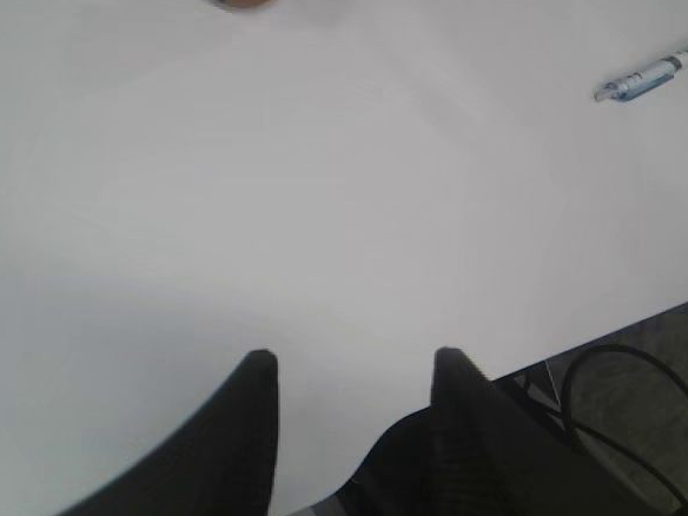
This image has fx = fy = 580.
Operator: Give the depth of the point at (44,388) relative to the camera.
Robot: Maybe 11.3 inches.
Operator: I'd like the distance from the camera to the point at (483,295).
Robot: Approximately 13.4 inches.
Operator: How much distance separates the camera from the point at (224,86)?
Robot: The depth is 12.4 inches.
Operator: Is the point at (681,104) nearer than 6 inches to the camera or not? Write 1 for yes and 0 for no.
Robot: 0
Operator: What depth does the camera see the point at (330,121) at?
Robot: Looks like 12.8 inches.
